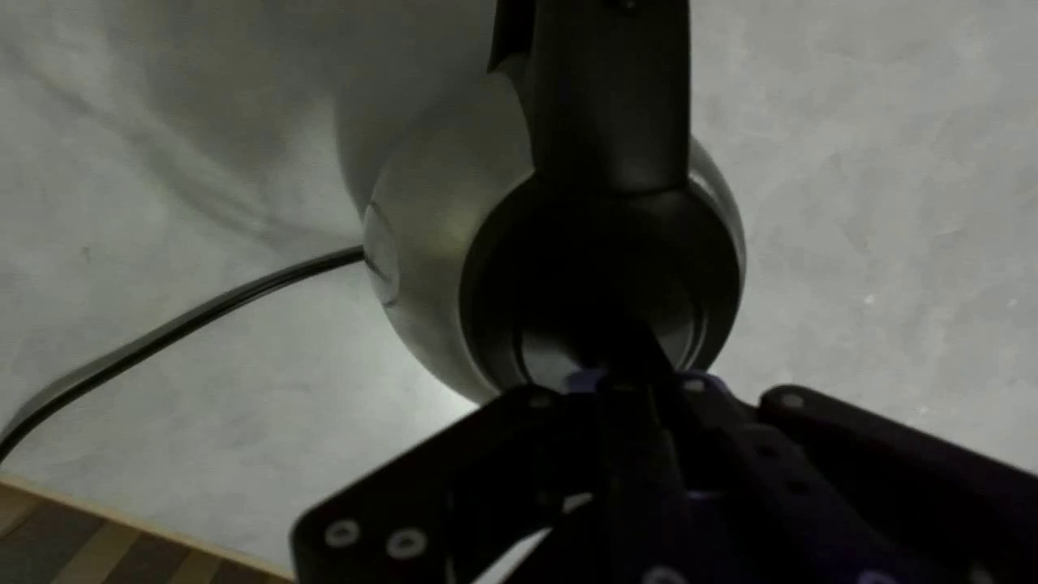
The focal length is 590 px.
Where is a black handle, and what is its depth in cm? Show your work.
Position in the image: (612, 97)
Edges: (527, 97), (689, 97)
Size in pixels = 689 − 527 = 162 px
True size ≈ 4.4 cm
Depth = focal length × true size / size in pixels = 590 × 4.4 / 162 = 16.0 cm
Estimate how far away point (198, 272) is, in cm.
36.6
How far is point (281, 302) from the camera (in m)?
0.378
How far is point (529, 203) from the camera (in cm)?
16.1
